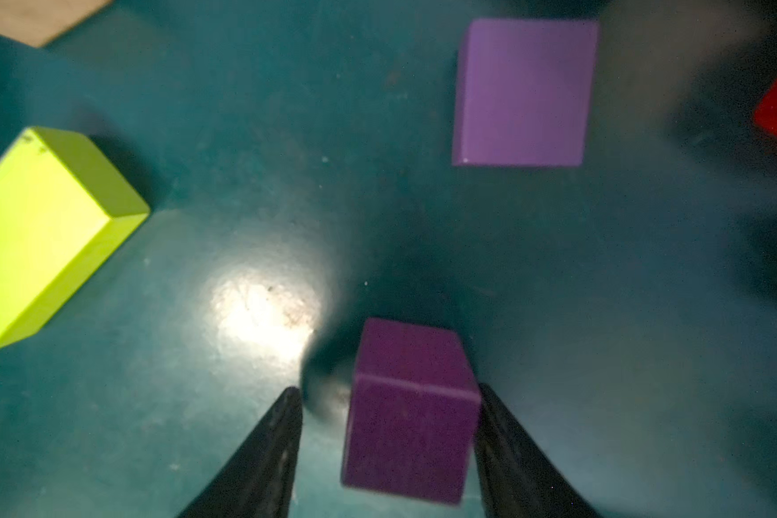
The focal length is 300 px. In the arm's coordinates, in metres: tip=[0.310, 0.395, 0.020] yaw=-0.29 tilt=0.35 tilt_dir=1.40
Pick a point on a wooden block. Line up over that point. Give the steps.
Wooden block: at (29, 13)
Spot straight below the gripper: (381, 407)
Gap right in the image ≈ -0.095 m
Gap up in the image ≈ 0.107 m
Image right, in the arm's axes = (cos(yaw), sin(yaw)) = (cos(-0.29), sin(-0.29)) = (0.958, -0.286)
Image up, in the arm's axes = (-sin(yaw), cos(yaw)) = (0.286, 0.958)
Move = gap right * image right + gap up * image up = -0.095 * (0.958, -0.286) + 0.107 * (0.286, 0.958) = (-0.060, 0.130) m
New position = tip + move = (0.310, 0.395) + (-0.060, 0.130) = (0.250, 0.525) m
Distance to move = sqrt((-0.060)^2 + 0.130^2) = 0.143 m
Lined up to begin with (within 0.02 m)? 0.143 >= 0.02, so no
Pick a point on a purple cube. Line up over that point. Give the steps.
Purple cube: at (416, 393)
Spot straight below the gripper: (381, 407)
Gap right in the image ≈ 0.009 m
Gap up in the image ≈ 0.022 m
Image right, in the arm's axes = (cos(yaw), sin(yaw)) = (cos(-0.29), sin(-0.29)) = (0.958, -0.286)
Image up, in the arm's axes = (-sin(yaw), cos(yaw)) = (0.286, 0.958)
Move = gap right * image right + gap up * image up = 0.009 * (0.958, -0.286) + 0.022 * (0.286, 0.958) = (0.015, 0.019) m
New position = tip + move = (0.310, 0.395) + (0.015, 0.019) = (0.325, 0.414) m
Distance to move = sqrt(0.015^2 + 0.019^2) = 0.024 m
Lined up to begin with (within 0.02 m)? 0.024 >= 0.02, so no
